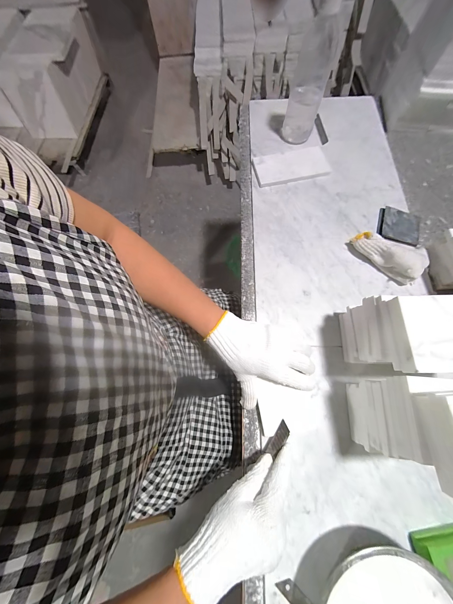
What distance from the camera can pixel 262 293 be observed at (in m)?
0.390

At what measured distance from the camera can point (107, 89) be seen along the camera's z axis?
5.928ft

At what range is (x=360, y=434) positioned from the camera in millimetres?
288

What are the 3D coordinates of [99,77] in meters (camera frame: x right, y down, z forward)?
(-1.005, -1.786, 1.742)

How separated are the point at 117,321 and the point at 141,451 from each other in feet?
0.312

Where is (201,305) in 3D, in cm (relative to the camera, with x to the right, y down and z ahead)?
(-3.6, 0.5, 30.8)

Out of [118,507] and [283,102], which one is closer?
[118,507]

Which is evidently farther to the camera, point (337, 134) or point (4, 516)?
point (337, 134)

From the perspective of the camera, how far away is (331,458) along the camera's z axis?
1.008 ft

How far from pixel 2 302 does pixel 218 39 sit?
70.85 inches

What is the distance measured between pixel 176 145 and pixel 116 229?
1.447 meters

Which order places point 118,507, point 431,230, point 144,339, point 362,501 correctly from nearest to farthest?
point 118,507 → point 144,339 → point 362,501 → point 431,230

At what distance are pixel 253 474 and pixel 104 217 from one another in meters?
0.378

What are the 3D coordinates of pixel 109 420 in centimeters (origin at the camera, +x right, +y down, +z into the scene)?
(-6.9, 7.0, 13.0)

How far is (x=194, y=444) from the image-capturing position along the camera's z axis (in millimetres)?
350

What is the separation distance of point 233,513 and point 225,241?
122.8 centimetres

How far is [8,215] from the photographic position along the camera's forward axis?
0.457ft

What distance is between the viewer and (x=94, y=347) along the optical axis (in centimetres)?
13.6

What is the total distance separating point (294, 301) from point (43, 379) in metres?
0.349

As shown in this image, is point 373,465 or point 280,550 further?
point 373,465

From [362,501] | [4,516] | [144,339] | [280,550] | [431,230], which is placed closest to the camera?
[4,516]

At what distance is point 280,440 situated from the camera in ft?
0.993

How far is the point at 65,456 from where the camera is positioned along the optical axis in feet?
0.352
